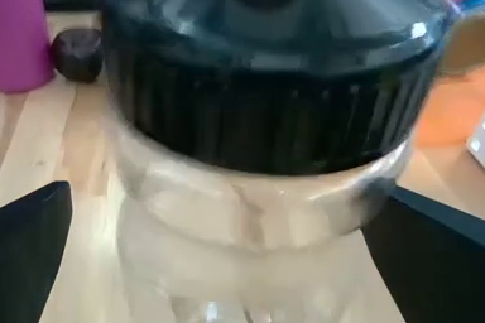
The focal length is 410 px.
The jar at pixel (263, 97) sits 0.056 metres from the camera.
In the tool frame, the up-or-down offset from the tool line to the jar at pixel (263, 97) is 0.040 metres up.
